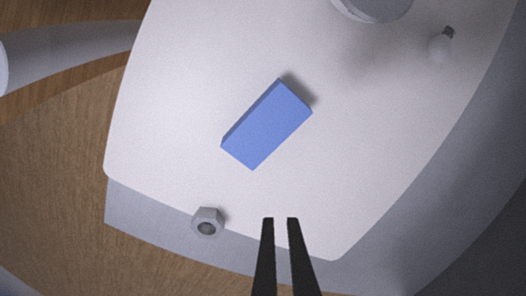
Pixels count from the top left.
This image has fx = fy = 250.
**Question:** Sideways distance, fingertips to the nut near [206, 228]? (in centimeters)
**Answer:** left by 8.3 centimeters

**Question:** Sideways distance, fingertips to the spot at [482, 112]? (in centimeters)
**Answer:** right by 30.5 centimeters

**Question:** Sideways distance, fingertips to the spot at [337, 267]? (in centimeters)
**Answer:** right by 12.1 centimeters

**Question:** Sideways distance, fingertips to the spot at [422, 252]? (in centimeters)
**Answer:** right by 30.4 centimeters

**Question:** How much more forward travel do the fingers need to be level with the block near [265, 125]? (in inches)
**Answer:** 4.9 inches

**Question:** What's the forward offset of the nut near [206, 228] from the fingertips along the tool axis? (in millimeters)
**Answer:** 136 millimeters

